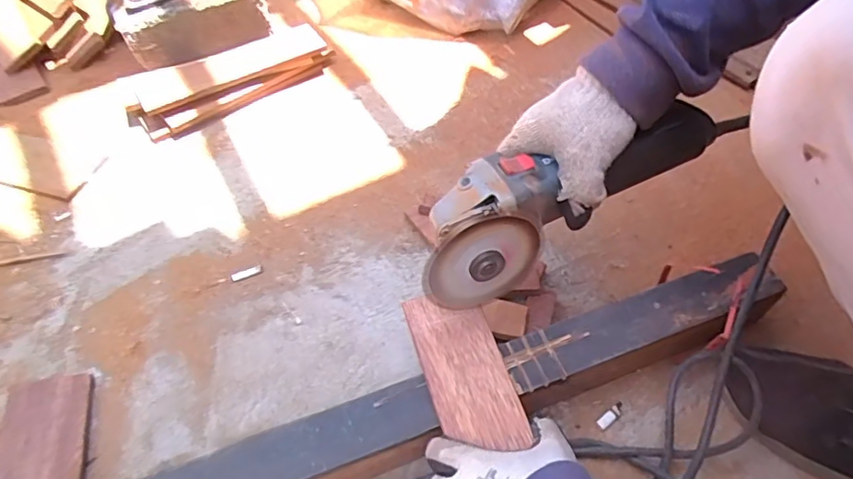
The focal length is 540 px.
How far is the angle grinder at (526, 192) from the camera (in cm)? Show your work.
Edge pixels: (425, 295), (693, 104)
Physical size ~ 28.2 cm
Apparent size = sqrt((693 - 425)**2 + (295 - 104)**2) = 329 px
Distance from the camera = focal length * physical size / apparent size = 540 * 28.2 / 329 = 46.3 cm
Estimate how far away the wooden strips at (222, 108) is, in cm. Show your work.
Edge pixels: (127, 123), (329, 64)
Physical size ~ 29.2 cm
Apparent size = sqrt((329 - 127)**2 + (123 - 64)**2) = 210 px
Distance from the camera = focal length * physical size / apparent size = 540 * 29.2 / 210 = 75.1 cm
